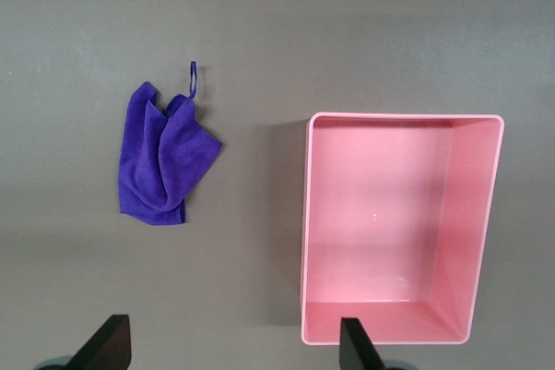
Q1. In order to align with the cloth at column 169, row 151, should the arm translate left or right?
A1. Left.

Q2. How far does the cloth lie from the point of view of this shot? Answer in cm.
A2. 50.8 cm.

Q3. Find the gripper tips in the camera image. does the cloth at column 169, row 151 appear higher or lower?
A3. Higher.

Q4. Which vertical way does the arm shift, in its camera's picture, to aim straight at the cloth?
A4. Up.

